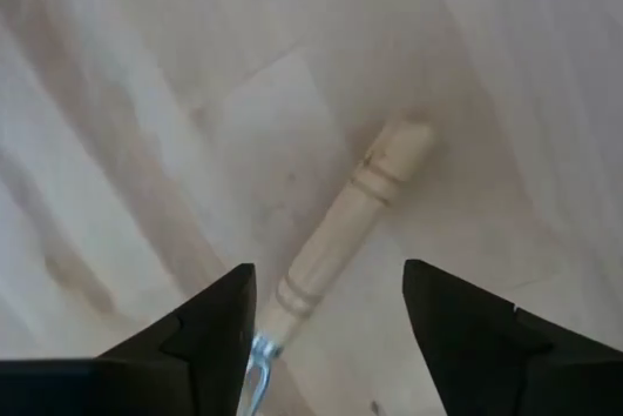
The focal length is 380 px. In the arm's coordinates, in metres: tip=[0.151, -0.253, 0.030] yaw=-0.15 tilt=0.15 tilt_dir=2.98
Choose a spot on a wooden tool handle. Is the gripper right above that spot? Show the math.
Wooden tool handle: pixel (350, 223)
Where the gripper would land: (331, 235)
Gap right in the image ≈ 0.006 m
Gap up in the image ≈ 0.004 m
Image right, in the arm's axes = (cos(yaw), sin(yaw)) = (cos(-0.15), sin(-0.15)) = (0.989, -0.149)
Image up, in the arm's axes = (-sin(yaw), cos(yaw)) = (0.149, 0.989)
Move = gap right * image right + gap up * image up = 0.006 * (0.989, -0.149) + 0.004 * (0.149, 0.989) = (0.007, 0.003) m
Goal = tip + move = (0.151, -0.253) + (0.007, 0.003) = (0.158, -0.250) m
Length of the move = sqrt(0.007^2 + 0.003^2) = 0.008 m
Lined up (within 0.02 m)? 0.008 < 0.02, so yes
